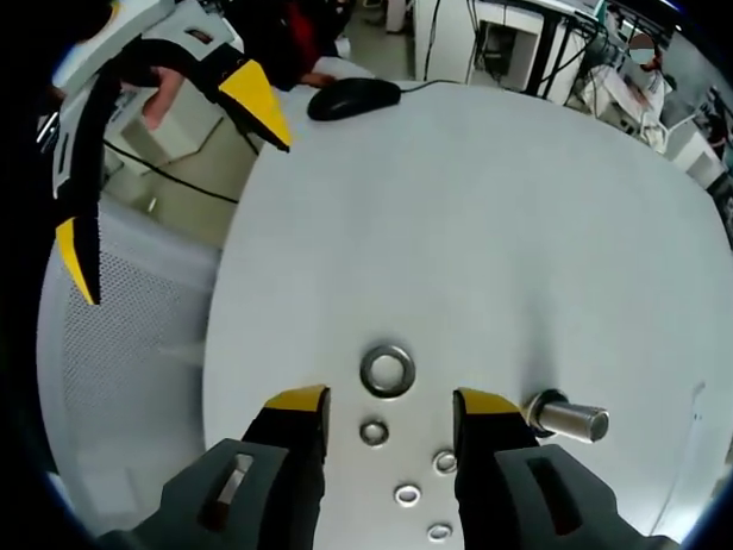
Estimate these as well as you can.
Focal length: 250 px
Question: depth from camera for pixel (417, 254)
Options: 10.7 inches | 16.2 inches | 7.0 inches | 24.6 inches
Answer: 7.0 inches

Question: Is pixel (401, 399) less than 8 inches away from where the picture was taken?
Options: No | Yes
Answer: Yes

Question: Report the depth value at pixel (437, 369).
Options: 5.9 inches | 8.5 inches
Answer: 5.9 inches

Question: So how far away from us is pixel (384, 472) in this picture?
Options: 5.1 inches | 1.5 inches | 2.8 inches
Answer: 5.1 inches

